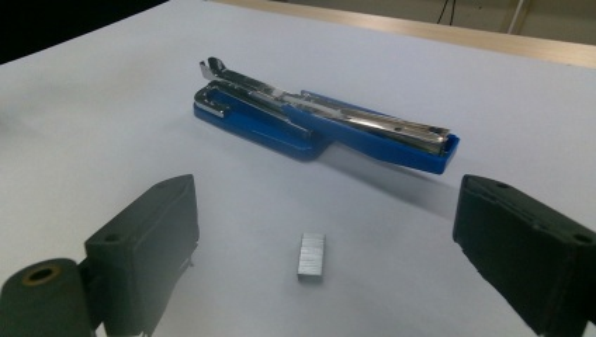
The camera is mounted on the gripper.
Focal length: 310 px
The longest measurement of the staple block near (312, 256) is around 2.4cm.
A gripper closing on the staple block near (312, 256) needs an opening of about 1.2cm.
